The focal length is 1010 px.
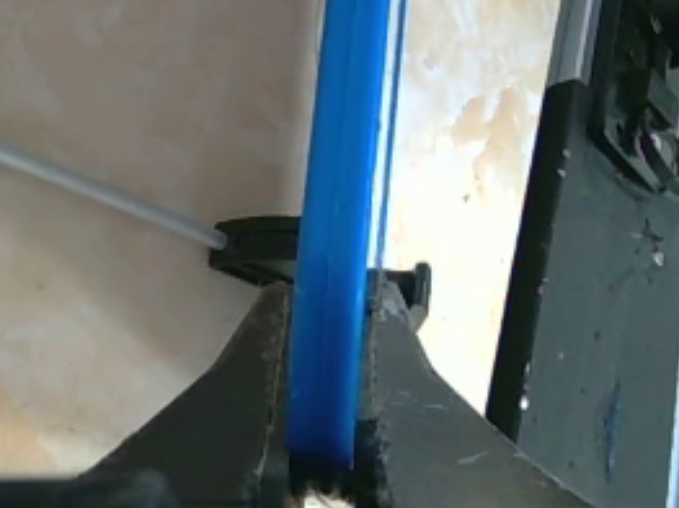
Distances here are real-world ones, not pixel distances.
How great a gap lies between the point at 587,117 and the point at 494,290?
10.1 cm

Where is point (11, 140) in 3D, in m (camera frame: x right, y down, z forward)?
(-0.075, -0.026, 0.227)

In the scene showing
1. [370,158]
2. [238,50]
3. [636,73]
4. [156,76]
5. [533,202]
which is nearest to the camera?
[370,158]

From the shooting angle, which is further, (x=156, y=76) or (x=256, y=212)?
(x=256, y=212)

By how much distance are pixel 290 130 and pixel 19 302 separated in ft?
0.337

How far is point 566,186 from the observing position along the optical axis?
1.357 ft

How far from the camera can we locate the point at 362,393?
108mm

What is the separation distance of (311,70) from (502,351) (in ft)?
0.464

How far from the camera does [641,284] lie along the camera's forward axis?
1.492 ft

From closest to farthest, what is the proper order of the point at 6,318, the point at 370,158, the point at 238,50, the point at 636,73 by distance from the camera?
the point at 370,158, the point at 6,318, the point at 238,50, the point at 636,73

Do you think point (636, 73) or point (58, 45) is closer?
point (58, 45)

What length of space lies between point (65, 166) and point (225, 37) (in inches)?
2.64

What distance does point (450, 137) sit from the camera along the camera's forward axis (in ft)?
1.200

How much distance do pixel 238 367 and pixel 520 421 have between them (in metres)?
0.274

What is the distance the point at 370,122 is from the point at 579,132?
357mm

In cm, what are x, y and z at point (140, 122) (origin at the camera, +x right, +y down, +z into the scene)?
(-5.1, -3.4, 25.5)

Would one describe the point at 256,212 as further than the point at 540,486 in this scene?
Yes

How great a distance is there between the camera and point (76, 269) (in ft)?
0.781

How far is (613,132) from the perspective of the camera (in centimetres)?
43.5

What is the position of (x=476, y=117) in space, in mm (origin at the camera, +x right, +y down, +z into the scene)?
(52, -52, 381)

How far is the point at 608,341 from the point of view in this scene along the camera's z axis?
0.426 metres

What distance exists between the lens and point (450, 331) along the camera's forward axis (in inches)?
13.95

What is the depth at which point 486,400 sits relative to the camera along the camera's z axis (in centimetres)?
36.9
